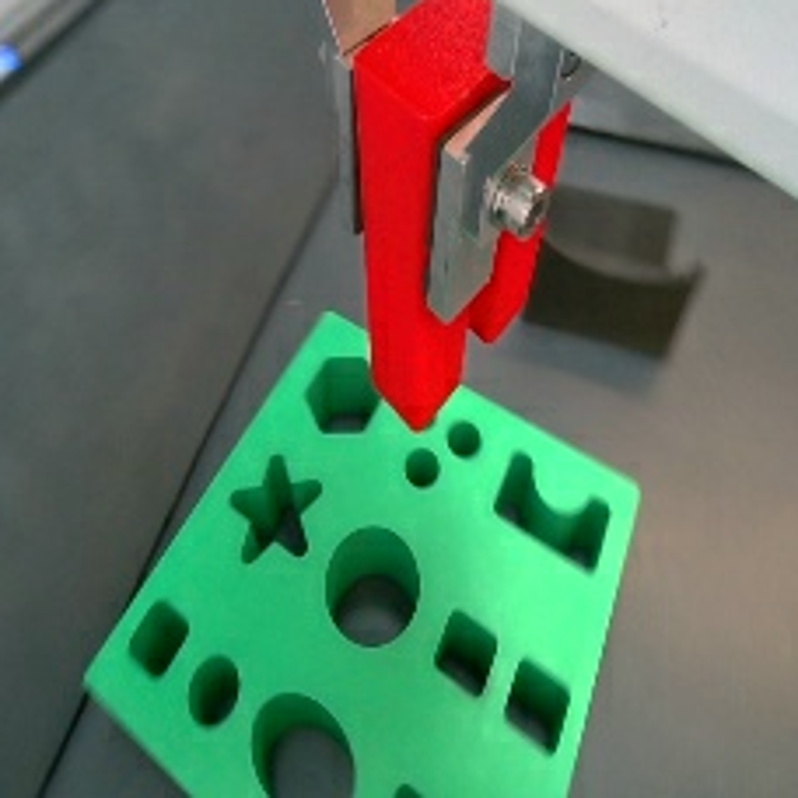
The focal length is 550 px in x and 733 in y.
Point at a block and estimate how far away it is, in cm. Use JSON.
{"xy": [488, 551], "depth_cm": 31.1}
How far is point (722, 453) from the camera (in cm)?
39.5
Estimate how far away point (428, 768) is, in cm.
25.8
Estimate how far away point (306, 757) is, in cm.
30.4
